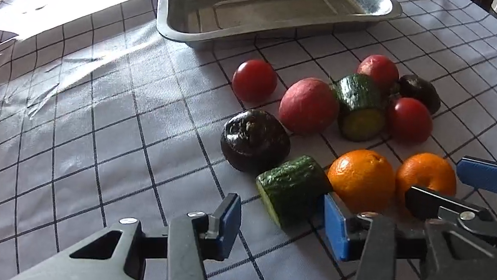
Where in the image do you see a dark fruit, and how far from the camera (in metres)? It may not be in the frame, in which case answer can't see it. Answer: 254,138, 0.19 m
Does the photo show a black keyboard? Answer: No
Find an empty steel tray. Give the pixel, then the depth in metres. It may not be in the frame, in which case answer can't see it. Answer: 279,31, 0.28 m
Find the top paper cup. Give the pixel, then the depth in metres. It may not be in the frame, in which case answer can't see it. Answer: can't see it
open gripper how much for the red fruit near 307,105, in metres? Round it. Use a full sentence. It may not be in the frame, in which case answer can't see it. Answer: For the red fruit near 307,105, the width is 0.04 m.
